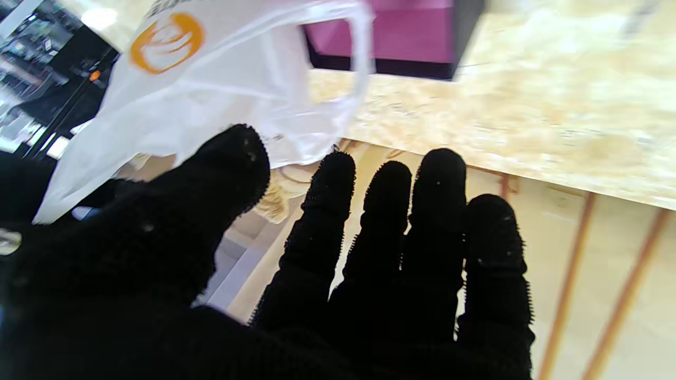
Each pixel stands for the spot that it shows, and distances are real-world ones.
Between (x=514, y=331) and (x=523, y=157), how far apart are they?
321 millimetres

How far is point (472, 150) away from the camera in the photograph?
387 mm

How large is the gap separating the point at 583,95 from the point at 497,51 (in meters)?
0.082

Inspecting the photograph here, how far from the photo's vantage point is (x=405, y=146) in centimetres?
45.2

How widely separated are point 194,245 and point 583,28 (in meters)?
0.276

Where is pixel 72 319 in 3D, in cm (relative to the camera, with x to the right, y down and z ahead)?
(-4.2, 2.0, 4.5)

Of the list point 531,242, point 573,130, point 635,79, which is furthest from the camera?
point 531,242

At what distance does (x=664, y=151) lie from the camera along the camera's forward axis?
0.821ft

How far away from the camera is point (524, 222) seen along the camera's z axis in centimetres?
39.6

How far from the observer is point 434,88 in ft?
1.043

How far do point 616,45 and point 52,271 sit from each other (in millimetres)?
309

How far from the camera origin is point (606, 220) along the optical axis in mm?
363

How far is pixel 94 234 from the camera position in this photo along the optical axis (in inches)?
1.98

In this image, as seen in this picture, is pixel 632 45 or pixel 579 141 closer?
pixel 632 45

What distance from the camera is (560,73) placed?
9.23 inches

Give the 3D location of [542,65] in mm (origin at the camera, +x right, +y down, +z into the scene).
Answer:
(172, -107, 236)

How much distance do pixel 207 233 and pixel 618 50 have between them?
289 mm

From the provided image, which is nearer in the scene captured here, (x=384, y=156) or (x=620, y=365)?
(x=620, y=365)

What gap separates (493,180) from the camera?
425 mm

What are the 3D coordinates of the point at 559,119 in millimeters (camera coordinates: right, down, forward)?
(217, -73, 276)

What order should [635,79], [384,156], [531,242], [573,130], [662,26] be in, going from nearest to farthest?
1. [662,26]
2. [635,79]
3. [573,130]
4. [531,242]
5. [384,156]

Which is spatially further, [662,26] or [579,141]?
[579,141]

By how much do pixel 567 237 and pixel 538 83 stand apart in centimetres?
23.0
